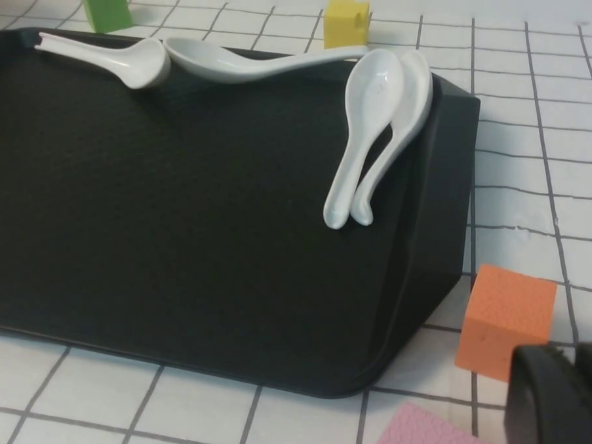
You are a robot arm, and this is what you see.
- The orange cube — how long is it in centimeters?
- Along its longest axis, the orange cube measures 5.0 centimeters.
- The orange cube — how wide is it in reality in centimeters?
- The real-world width of the orange cube is close to 3.6 centimeters.
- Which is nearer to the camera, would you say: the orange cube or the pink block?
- In this photo, of the orange cube and the pink block, the one closer to the camera is the pink block.
